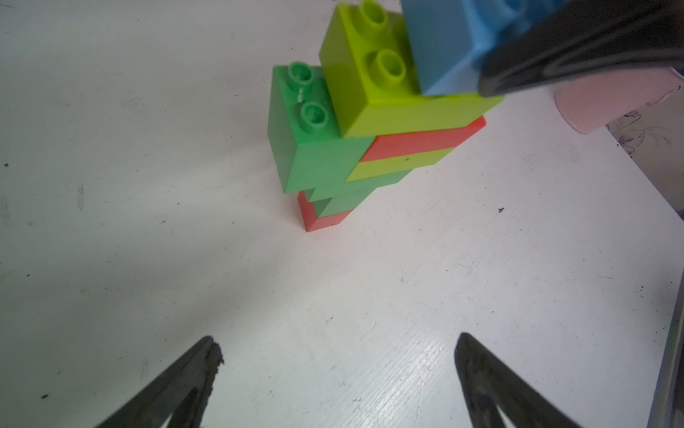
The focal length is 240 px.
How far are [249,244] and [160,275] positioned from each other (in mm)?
61

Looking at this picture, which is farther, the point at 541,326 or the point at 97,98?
the point at 541,326

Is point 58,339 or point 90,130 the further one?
point 90,130

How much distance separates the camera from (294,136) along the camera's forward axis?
3.15 inches

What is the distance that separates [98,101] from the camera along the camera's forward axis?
0.190 metres

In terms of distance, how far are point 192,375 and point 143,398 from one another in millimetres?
15

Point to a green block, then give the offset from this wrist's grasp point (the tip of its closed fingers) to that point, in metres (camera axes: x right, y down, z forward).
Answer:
(332, 155), offset (-0.002, -0.070, -0.004)

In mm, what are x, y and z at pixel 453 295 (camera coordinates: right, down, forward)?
(114, 79, 238)

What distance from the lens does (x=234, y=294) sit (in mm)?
179

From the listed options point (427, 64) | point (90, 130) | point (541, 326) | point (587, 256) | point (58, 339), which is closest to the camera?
point (427, 64)

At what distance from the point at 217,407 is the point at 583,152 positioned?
1.944ft

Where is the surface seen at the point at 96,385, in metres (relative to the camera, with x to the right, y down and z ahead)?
(-0.143, 0.097, 0.142)

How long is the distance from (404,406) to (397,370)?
2.4cm

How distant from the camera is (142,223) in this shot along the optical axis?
174 millimetres

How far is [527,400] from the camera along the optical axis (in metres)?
0.062

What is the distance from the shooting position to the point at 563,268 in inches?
11.89

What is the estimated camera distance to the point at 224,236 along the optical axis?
7.43 inches

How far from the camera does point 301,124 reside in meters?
0.080
